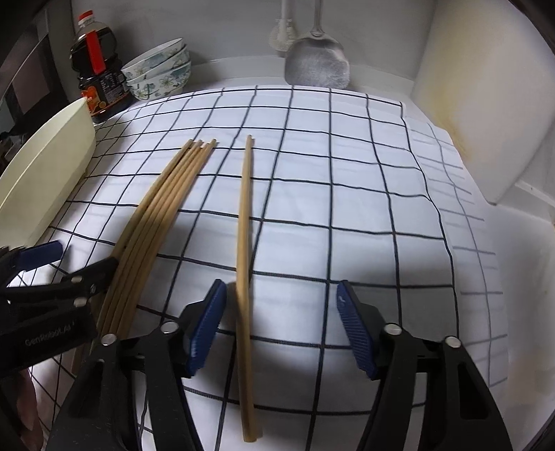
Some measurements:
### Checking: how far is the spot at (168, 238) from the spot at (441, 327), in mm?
196 mm

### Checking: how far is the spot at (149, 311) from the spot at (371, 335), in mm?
124 mm

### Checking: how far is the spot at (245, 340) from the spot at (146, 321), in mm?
64 mm

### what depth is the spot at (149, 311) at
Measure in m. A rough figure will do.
0.11 m

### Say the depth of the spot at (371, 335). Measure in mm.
70 mm

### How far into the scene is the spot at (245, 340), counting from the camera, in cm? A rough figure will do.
10 cm

